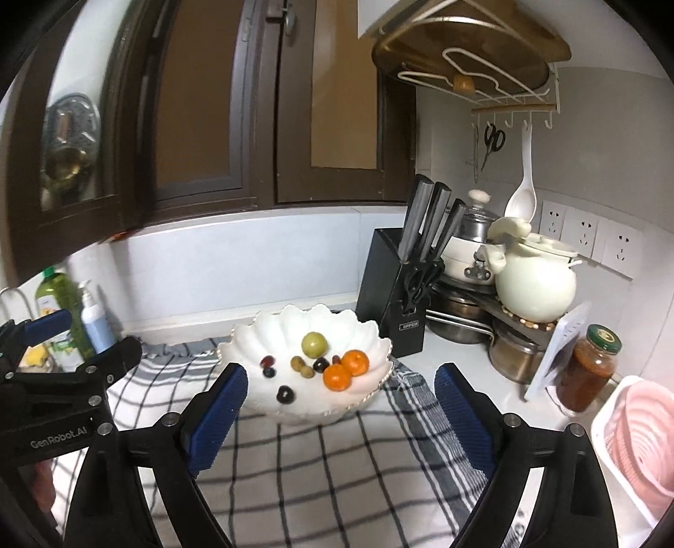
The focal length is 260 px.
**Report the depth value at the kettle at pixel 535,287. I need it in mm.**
Looks like 314 millimetres.

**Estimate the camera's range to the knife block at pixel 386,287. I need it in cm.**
43.5 centimetres.

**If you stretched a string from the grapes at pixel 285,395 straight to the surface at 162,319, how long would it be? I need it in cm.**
The distance is about 34.8 centimetres.

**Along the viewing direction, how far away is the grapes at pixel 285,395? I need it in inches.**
Maybe 13.9 inches.

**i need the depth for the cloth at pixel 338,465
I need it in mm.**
It's roughly 264 millimetres from the lens.

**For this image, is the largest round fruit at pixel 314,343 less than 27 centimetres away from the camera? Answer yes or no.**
no

